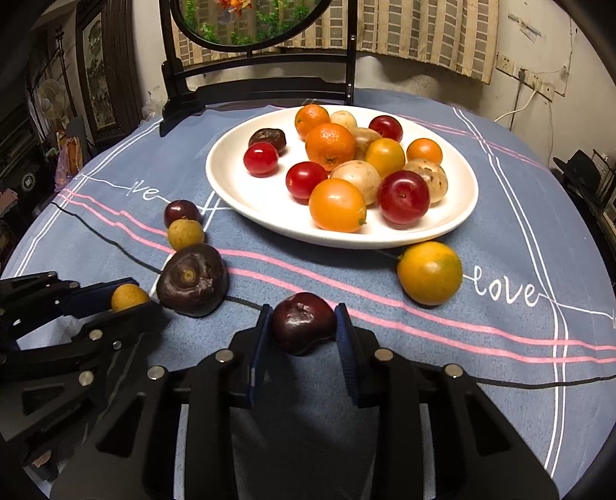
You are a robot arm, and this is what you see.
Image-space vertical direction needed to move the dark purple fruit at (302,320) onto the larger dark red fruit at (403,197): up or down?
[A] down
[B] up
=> B
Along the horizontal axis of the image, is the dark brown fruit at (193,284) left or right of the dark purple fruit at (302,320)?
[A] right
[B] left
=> B
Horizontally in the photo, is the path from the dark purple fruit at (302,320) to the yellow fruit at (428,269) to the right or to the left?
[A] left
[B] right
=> B
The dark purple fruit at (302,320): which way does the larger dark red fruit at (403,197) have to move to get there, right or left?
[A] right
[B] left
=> B
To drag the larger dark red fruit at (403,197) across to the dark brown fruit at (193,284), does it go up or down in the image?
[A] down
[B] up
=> A
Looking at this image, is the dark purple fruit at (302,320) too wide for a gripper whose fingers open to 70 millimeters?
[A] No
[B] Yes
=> A
